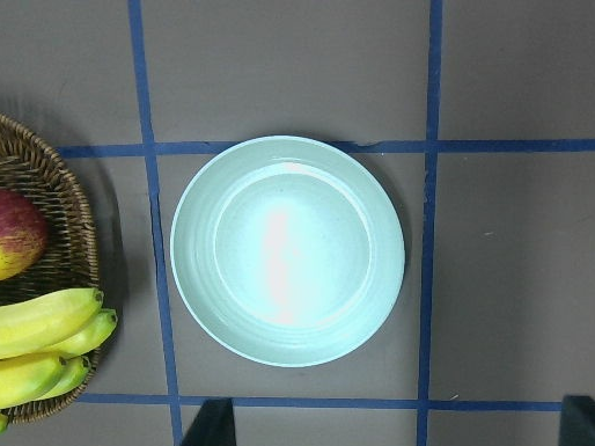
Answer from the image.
- the plate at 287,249 depth from viewpoint (cm): 47
- the plate left or right of hand: left
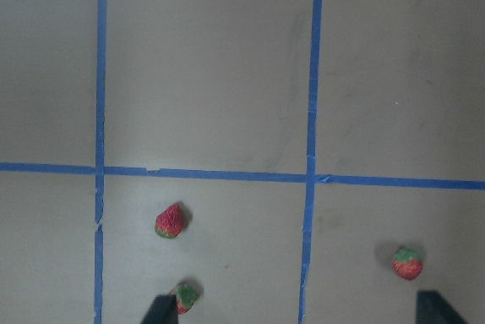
- the red strawberry at 168,223 depth from viewpoint (cm): 43
- the red strawberry at 168,223 left or right of hand: left
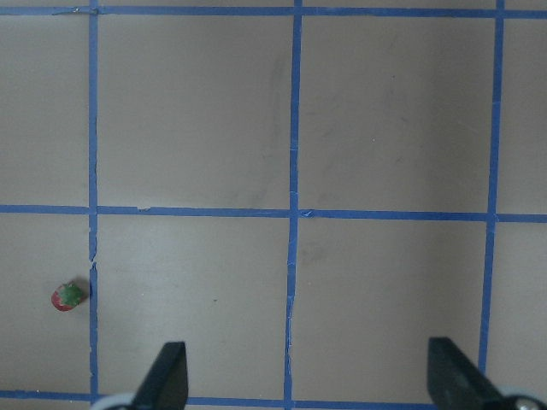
- the red strawberry depth from viewpoint (cm): 46
- the red strawberry left or right of hand: left
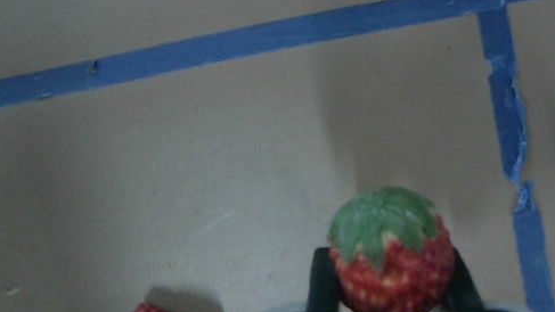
- the red strawberry at 391,251 depth from viewpoint (cm): 13
